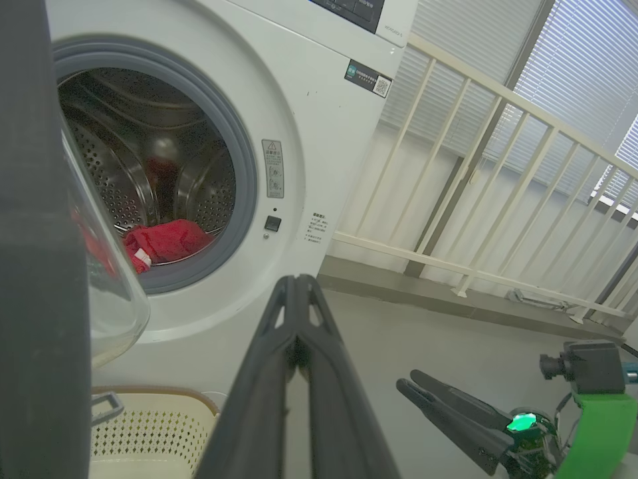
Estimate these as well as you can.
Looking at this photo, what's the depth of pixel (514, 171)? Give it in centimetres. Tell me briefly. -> Pixel (514, 171) is at a depth of 153.3 centimetres.
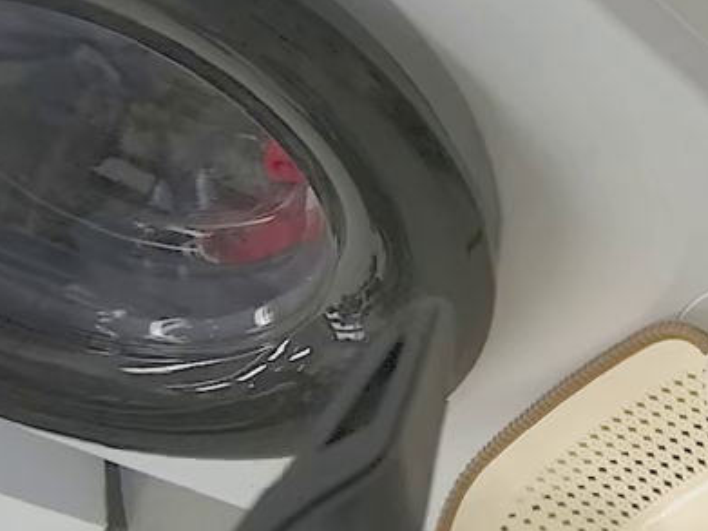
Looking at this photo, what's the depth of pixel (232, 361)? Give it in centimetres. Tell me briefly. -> Pixel (232, 361) is at a depth of 65.0 centimetres.
